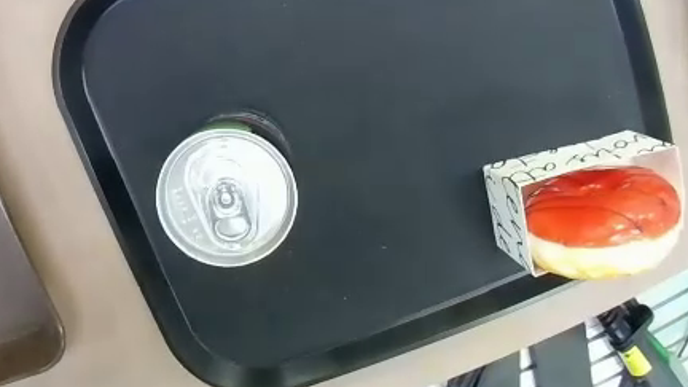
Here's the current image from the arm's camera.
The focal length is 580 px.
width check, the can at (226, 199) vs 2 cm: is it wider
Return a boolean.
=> True
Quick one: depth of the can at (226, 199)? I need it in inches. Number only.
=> 8.3
